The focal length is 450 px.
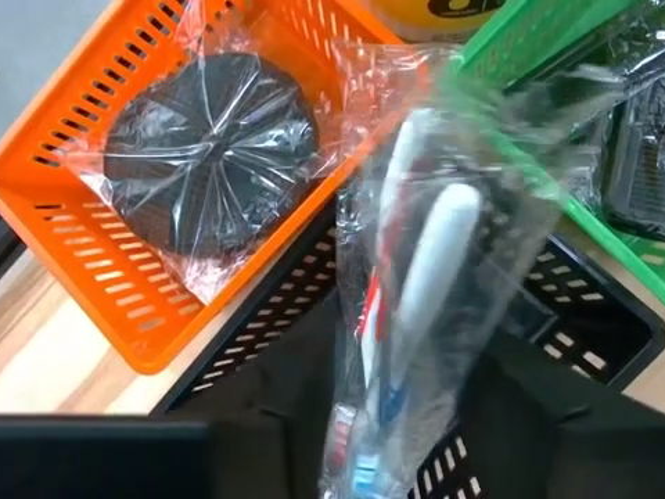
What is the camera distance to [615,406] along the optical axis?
5.9 centimetres

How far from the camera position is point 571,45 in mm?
177

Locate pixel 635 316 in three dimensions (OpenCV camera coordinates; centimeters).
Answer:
(9.7, 2.2, 13.9)

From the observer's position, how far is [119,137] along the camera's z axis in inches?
7.58

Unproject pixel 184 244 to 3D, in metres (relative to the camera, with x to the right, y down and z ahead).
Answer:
(-0.062, -0.002, 0.191)

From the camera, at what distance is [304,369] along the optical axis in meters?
0.07

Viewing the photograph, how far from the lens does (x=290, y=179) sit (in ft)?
0.58

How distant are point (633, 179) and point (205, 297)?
16.9 cm

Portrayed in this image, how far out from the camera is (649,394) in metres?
0.18

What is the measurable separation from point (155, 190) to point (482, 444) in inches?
6.30

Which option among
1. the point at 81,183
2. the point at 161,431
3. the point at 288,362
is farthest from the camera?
the point at 81,183

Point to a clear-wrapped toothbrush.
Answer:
[416, 297]

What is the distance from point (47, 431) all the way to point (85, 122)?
0.636 feet

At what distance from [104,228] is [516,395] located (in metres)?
0.20

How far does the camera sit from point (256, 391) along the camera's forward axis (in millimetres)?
64

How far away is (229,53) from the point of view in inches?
7.23

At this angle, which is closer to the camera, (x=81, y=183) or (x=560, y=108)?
(x=560, y=108)
